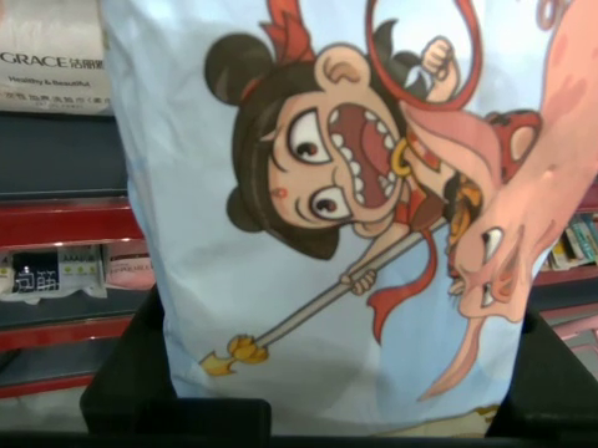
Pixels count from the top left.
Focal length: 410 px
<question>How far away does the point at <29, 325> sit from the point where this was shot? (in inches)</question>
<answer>25 in</answer>
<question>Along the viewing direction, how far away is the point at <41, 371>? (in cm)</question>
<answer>93 cm</answer>
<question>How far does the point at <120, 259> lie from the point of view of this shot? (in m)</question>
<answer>0.65 m</answer>
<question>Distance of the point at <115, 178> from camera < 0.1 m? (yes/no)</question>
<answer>No</answer>
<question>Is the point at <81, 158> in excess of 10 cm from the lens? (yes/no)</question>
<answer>Yes</answer>
